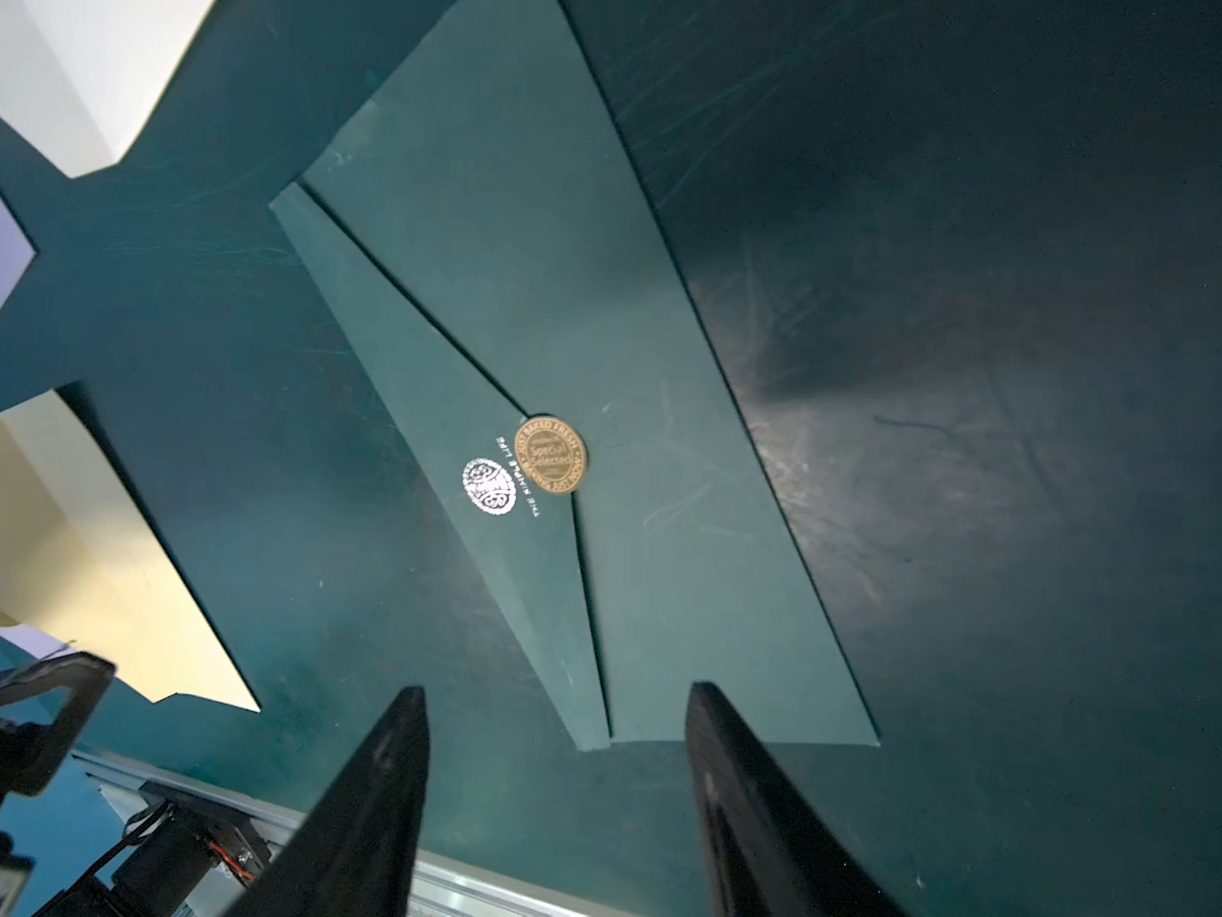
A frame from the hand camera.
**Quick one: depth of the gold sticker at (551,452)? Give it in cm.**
16.2 centimeters

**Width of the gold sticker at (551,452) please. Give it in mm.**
25 millimeters

